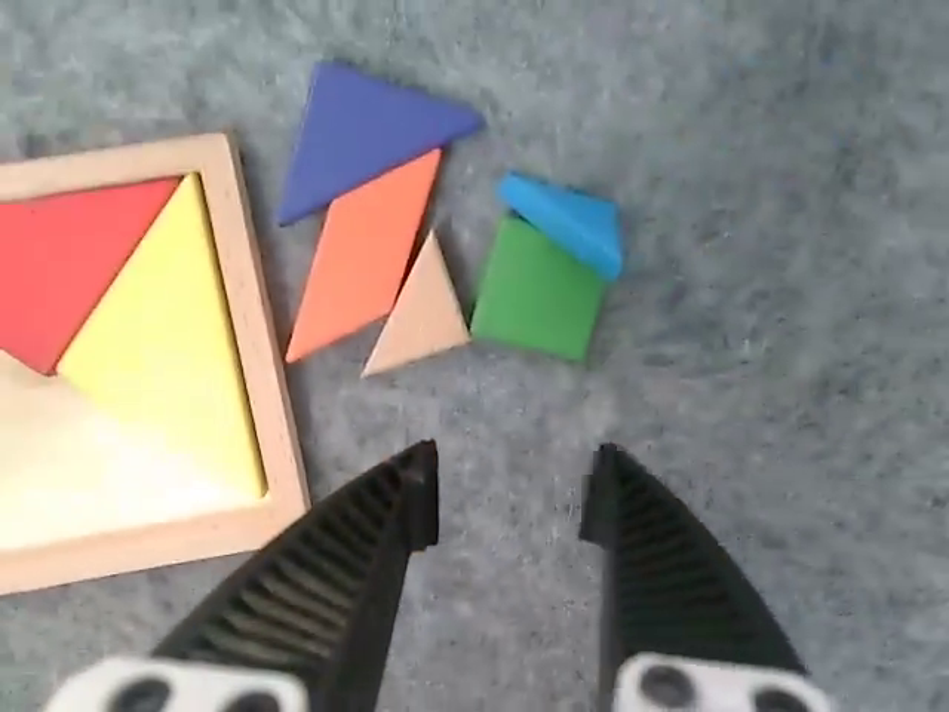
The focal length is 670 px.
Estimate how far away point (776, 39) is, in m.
0.192
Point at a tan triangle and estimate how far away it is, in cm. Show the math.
Pixel: (418, 312)
Edges: (396, 303), (468, 337)
Size in the image = √((468 - 396)² + (337 - 303)²) = 80 px
Real size ≈ 2.3 cm
Distance from the camera = focal length · real size / size in the image = 670 · 2.3 / 80 = 19.3 cm
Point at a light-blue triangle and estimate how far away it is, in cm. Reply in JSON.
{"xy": [564, 221], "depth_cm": 17.9}
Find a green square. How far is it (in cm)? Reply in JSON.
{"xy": [537, 289], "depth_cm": 19.4}
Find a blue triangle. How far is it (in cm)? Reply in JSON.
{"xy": [364, 134], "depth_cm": 18.3}
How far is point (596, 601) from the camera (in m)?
0.215
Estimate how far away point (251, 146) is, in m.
0.191
